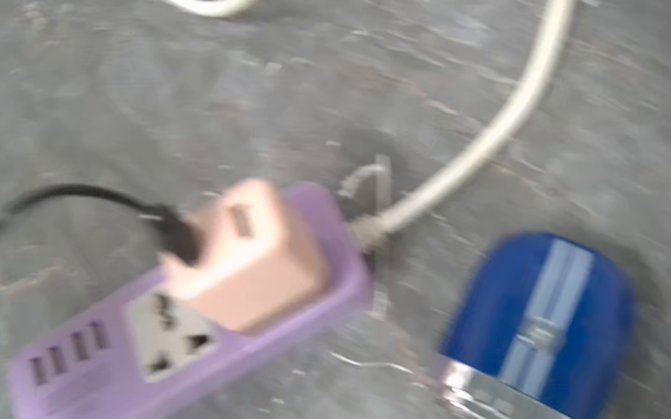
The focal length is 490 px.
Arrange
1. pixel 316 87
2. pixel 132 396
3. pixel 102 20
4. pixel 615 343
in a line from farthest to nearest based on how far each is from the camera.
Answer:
pixel 102 20 → pixel 316 87 → pixel 132 396 → pixel 615 343

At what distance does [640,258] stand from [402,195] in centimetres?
9.7

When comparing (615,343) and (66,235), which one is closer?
(615,343)

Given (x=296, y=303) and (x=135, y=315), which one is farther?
(x=135, y=315)

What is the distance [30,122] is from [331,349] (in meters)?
0.22

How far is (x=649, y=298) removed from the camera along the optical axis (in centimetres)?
18.3

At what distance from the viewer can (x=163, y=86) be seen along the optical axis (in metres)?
0.27

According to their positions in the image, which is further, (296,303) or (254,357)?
(254,357)

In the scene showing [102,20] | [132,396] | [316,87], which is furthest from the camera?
[102,20]

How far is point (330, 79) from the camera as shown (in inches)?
9.70

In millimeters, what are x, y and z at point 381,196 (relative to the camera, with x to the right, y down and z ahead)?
(20, -5, 221)

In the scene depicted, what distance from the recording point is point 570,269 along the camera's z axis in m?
0.17

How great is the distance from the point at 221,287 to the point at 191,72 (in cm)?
15.5

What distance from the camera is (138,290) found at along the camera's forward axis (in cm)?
20.1

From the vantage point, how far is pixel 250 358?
0.624 ft

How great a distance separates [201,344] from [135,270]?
0.07 meters

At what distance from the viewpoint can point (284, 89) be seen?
0.25 meters

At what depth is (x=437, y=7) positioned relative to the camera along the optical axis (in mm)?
244

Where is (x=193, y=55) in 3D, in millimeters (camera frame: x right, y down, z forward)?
(-76, -75, 272)

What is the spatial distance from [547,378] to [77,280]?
222 mm

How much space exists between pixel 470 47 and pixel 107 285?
0.671ft

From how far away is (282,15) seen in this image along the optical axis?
265mm

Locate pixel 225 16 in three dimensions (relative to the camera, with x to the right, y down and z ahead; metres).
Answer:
(-0.059, -0.094, 0.274)
